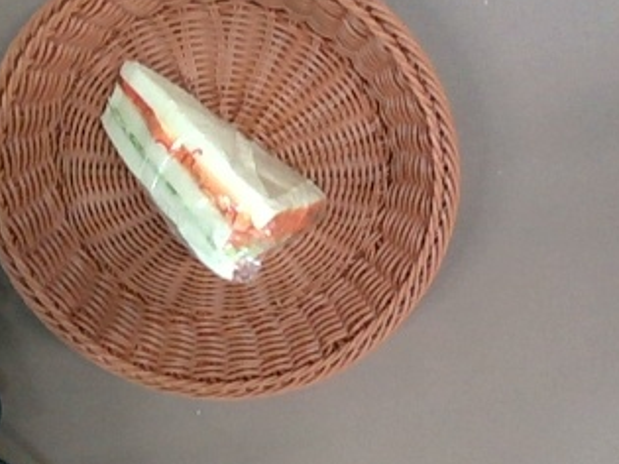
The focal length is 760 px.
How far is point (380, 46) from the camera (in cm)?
44.2
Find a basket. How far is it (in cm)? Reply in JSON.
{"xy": [340, 71], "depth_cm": 47.3}
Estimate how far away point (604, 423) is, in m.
0.588
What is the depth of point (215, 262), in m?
0.447
